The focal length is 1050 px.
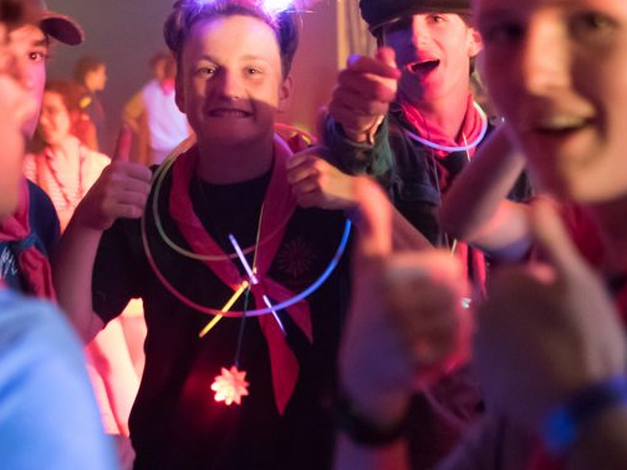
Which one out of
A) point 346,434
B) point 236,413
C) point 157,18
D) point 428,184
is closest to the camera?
point 346,434

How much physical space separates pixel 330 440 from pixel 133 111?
535 cm

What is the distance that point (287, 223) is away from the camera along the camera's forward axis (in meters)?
2.47

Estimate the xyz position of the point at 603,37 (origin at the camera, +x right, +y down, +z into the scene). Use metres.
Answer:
(0.30, -0.21, 1.10)

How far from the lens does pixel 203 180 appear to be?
2620 mm

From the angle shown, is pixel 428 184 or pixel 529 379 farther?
pixel 428 184

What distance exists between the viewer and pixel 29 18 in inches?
47.1

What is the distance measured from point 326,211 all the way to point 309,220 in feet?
0.17

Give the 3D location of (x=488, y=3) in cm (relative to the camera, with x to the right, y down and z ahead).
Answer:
(20, -26, 118)

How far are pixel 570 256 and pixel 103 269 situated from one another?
177cm

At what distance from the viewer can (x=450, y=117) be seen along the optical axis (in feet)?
10.0

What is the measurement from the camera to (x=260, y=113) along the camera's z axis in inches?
98.8

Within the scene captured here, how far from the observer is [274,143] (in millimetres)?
2599

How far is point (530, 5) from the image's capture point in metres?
1.13

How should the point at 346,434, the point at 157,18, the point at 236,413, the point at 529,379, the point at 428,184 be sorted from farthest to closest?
the point at 157,18, the point at 428,184, the point at 236,413, the point at 346,434, the point at 529,379

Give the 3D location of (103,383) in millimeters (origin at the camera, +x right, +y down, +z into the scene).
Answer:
(-585, 414, 2939)

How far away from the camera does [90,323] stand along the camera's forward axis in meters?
2.41

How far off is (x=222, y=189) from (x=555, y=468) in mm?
1589

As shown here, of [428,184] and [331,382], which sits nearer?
[331,382]

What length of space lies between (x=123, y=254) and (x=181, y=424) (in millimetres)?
457

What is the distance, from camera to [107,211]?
2.21 metres

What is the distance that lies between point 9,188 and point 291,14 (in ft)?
5.36
